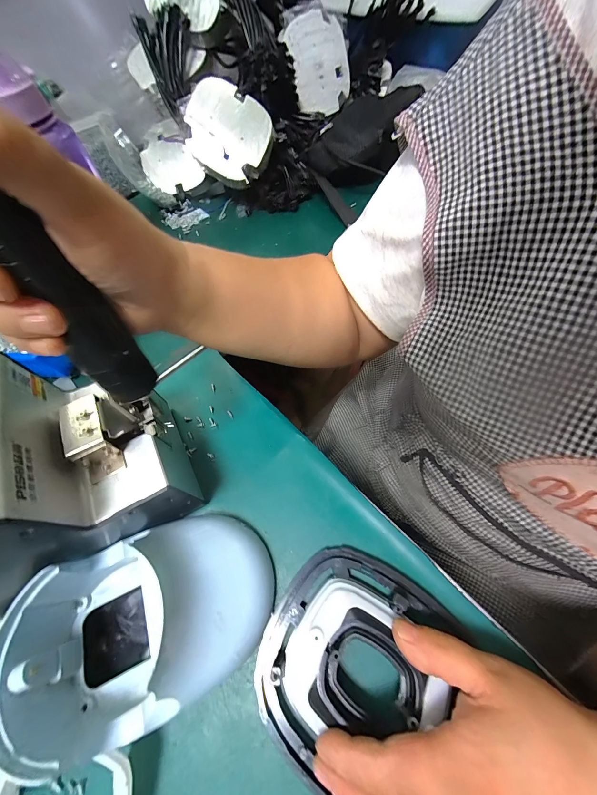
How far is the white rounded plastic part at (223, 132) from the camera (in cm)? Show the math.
Endpoints: (187, 102), (267, 161)
Real size ≈ 15.7 cm
Size in pixels = √((267 − 187)² + (161 − 102)²) = 99 px
Focal length ≈ 280 px
Depth = focal length × real size ÷ size in pixels = 280 × 15.7 ÷ 99 = 44.4 cm
